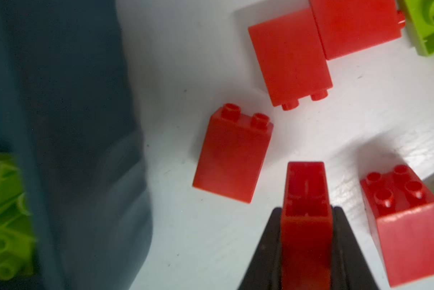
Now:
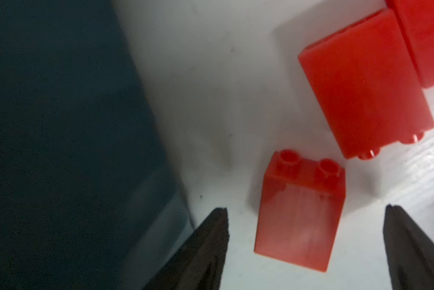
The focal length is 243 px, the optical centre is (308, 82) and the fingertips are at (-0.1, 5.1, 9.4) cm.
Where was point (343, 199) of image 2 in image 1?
[268, 138]
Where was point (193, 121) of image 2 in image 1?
[156, 77]
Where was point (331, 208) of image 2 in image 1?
[259, 146]
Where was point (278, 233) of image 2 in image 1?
[215, 168]
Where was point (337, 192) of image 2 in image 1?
[265, 136]
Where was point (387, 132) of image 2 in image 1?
[302, 88]
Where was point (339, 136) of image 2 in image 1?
[270, 89]
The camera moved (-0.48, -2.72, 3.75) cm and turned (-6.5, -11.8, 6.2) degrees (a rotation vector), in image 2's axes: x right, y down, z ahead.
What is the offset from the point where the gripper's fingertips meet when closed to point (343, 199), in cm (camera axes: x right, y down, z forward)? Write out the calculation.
Match in image 1: (268, 138)
Lens distortion: small
Without the rotation = (268, 138) rotated by (6.5, 11.8, -6.2) degrees = (323, 110)
Disparity in y = 110 - 199 = -89 px
Pixels from centre = 110 - 82 = 28 px
Depth = (focal length · move down - pixels from centre · move ahead) / disparity = (243 · (-2.72) - 28 · 3.75) / (-89) = (-660.96 - 105) / (-89) = -765.96 / (-89) = 8.6 cm
Right of the camera ≈ 1.2 cm
Down from the camera ≈ 3.9 cm
Offset = (right, down, depth) - fingertips = (1.2, 3.9, 8.6) - (-0.1, 5.1, 9.4) = (1.3, -1.2, -0.8) cm
Between the fingers? maybe
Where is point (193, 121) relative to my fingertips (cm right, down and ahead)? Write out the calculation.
Match in image 1: (156, 77)
Lens distortion: small
Without the rotation = (156, 77) rotated by (6.5, 11.8, -6.2) degrees = (217, 63)
Disparity in y = 63 - 121 = -58 px
Pixels from centre = 63 - 82 = -19 px
Depth = (focal length · move down - pixels from centre · move ahead) / disparity = (243 · (-2.72) - (-19) · 3.75) / (-58) = (-660.96 - (-71.25)) / (-58) = -589.71 / (-58) = 10.2 cm
Right of the camera = (x - centre x) · depth / focal length = (193 - 308) · 10.2 / 243 = -4.8 cm
Down from the camera = (y - centre y) · depth / focal length = (121 - 82) · 10.2 / 243 = 1.6 cm
Offset = (right, down, depth) - fingertips = (-4.8, 1.6, 10.2) - (-0.1, 5.1, 9.4) = (-4.7, -3.5, 0.8) cm
Between the fingers? no
